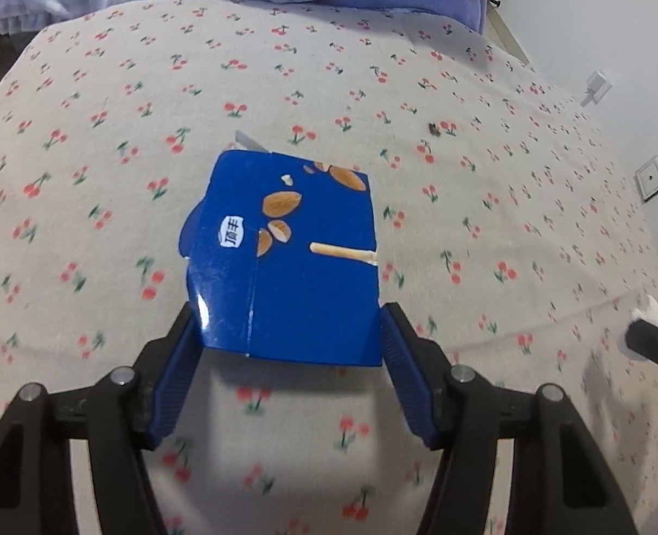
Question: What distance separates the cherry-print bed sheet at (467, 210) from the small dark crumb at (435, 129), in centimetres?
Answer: 6.6 centimetres

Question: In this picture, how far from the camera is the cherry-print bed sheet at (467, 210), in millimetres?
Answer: The depth is 194 millimetres.

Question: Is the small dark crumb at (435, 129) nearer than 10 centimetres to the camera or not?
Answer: No

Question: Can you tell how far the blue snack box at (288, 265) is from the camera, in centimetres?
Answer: Maybe 11.6 centimetres.

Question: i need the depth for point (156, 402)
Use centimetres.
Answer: Estimated at 6.7 centimetres.

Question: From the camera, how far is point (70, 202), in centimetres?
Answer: Somewhere near 12.8 centimetres.

